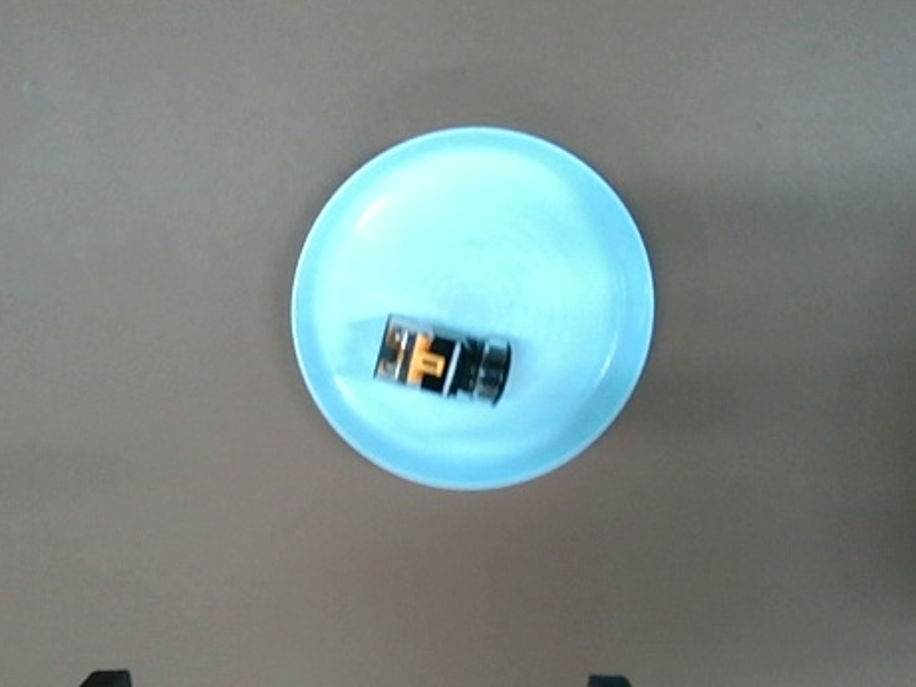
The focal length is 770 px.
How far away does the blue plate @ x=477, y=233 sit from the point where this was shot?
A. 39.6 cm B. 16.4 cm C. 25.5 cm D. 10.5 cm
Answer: A. 39.6 cm
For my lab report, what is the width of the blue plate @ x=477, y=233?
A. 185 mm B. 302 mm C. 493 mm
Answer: A. 185 mm
